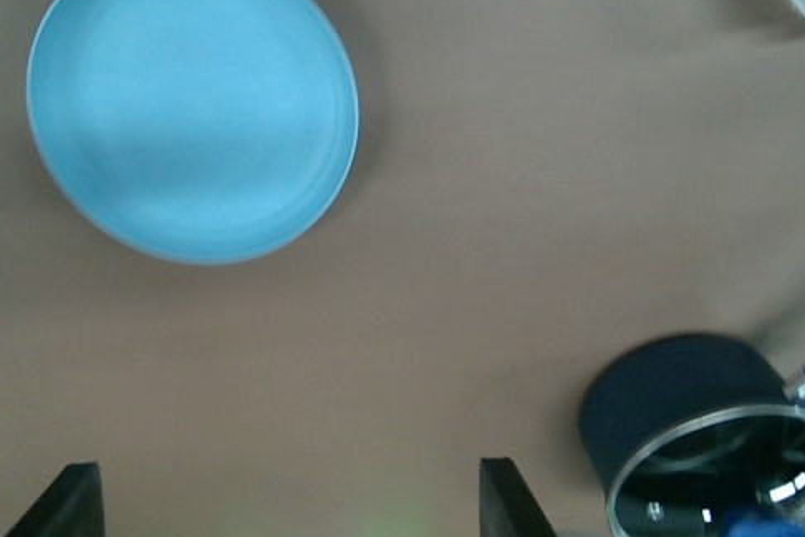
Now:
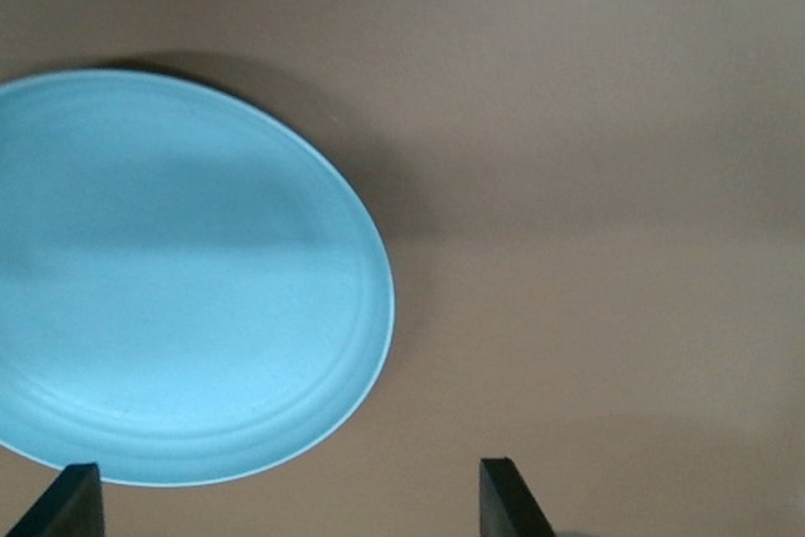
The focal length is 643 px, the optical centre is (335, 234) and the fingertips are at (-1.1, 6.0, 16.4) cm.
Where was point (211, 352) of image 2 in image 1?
[240, 168]
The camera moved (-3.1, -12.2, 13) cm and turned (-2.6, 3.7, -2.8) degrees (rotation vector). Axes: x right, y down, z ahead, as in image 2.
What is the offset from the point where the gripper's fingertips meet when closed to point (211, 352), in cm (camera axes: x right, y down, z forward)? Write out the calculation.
Match in image 1: (240, 168)
Lens distortion: small
Corrected for the turn = (240, 168) rotated by (2.6, -3.7, 2.8) degrees = (201, 132)
Parallax in y = 132 - 352 = -220 px
Pixels from centre = 132 - 234 = -102 px
Depth = (focal length * move down - pixels from centre * move ahead) / parallax = (643 * (-12.2) - (-102) * 13) / (-220) = (-7844.6 - (-1326)) / (-220) = -6518.6 / (-220) = 29.6 cm
Right of the camera = (x - centre x) * depth / focal length = (211 - 335) * 29.6 / 643 = -5.7 cm
Down from the camera = (y - centre y) * depth / focal length = (352 - 234) * 29.6 / 643 = 5.4 cm
Offset = (right, down, depth) - fingertips = (-5.7, 5.4, 29.6) - (-1.1, 6.0, 16.4) = (-4.6, -0.6, 13.2) cm
Would the fingertips close on that exact spot? no
